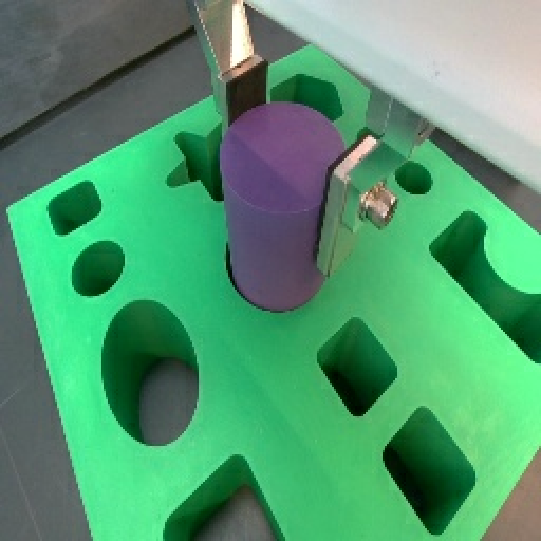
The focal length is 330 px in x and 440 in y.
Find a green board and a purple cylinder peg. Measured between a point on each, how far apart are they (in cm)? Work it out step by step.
Green board: pixel (402, 400), depth: about 13.6 cm
Purple cylinder peg: pixel (277, 159), depth: about 12.7 cm
Offset in the image plane: about 8.9 cm
Depth offset = 13.6 - 12.7 = 0.9 cm
Distance = sqrt(offset in the image plane^2 + depth offset^2) = sqrt(8.9^2 + 0.9^2) = 8.9 cm
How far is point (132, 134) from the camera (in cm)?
29.1
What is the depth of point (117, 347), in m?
0.160
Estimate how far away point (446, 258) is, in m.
0.204
